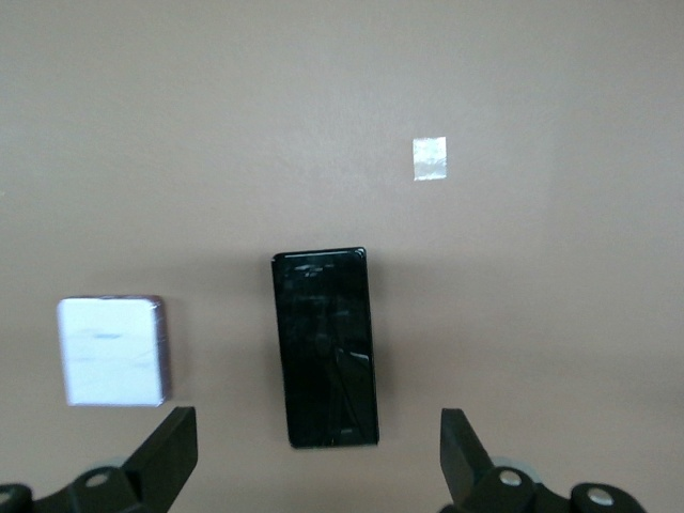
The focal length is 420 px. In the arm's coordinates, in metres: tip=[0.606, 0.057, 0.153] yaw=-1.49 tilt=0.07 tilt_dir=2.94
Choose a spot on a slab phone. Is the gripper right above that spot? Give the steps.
Slab phone: at (324, 348)
Going straight down, the gripper lands at: (335, 315)
Gap right in the picture ≈ -0.009 m
Gap up in the picture ≈ -0.025 m
Picture right, in the arm's axes = (cos(yaw), sin(yaw)) = (cos(-1.49), sin(-1.49)) = (0.081, -0.997)
Picture up, in the arm's axes = (-sin(yaw), cos(yaw)) = (0.997, 0.081)
Move = gap right · picture right + gap up · picture up = -0.009 · (0.081, -0.997) + (-0.025) · (0.997, 0.081) = (-0.026, 0.007) m
Goal = tip + move = (0.606, 0.057) + (-0.026, 0.007) = (0.580, 0.064) m
Length of the move = √((-0.026)² + 0.007²) = 0.027 m
Lined up (within 0.02 m)? 0.027 ≥ 0.02, so no
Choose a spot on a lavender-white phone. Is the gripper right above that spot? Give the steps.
Lavender-white phone: at (111, 351)
Going straight down, the gripper lands at: (335, 315)
Gap right in the picture ≈ -0.174 m
Gap up in the picture ≈ -0.027 m
Picture right, in the arm's axes = (cos(yaw), sin(yaw)) = (cos(-1.49), sin(-1.49)) = (0.081, -0.997)
Picture up, in the arm's axes = (-sin(yaw), cos(yaw)) = (0.997, 0.081)
Move = gap right · picture right + gap up · picture up = -0.174 · (0.081, -0.997) + (-0.027) · (0.997, 0.081) = (-0.041, 0.171) m
Goal = tip + move = (0.606, 0.057) + (-0.041, 0.171) = (0.565, 0.228) m
Length of the move = √((-0.041)² + 0.171²) = 0.176 m
Lined up (within 0.02 m)? 0.176 ≥ 0.02, so no
